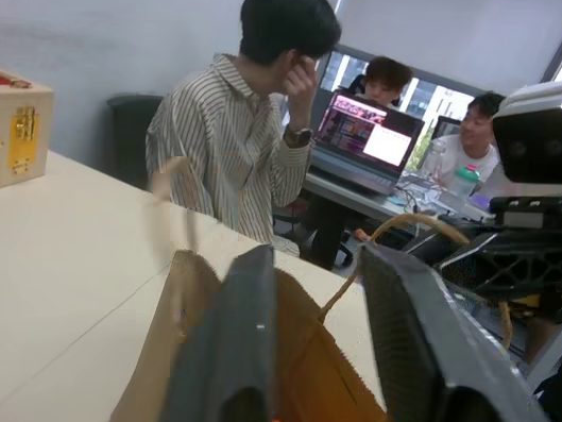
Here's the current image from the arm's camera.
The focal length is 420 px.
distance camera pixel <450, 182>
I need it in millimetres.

about 1435 mm

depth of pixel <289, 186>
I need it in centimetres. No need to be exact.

about 106 cm

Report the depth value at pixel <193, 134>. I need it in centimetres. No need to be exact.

about 89 cm

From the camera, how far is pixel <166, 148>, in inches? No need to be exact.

about 35 in

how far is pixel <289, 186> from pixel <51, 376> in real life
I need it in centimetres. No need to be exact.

about 79 cm

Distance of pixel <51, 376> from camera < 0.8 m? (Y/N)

Y

